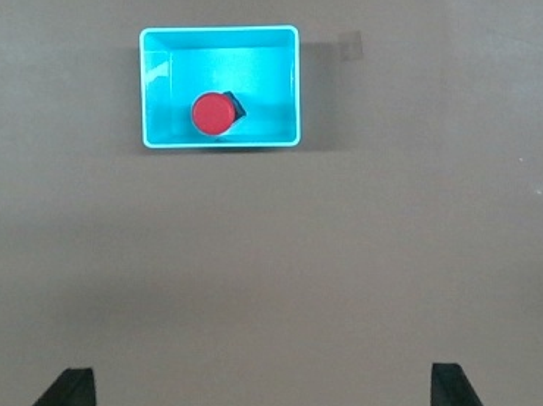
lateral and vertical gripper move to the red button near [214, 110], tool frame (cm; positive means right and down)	-6.8, -8.0
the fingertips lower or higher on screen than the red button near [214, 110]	lower
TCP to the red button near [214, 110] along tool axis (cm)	35.2
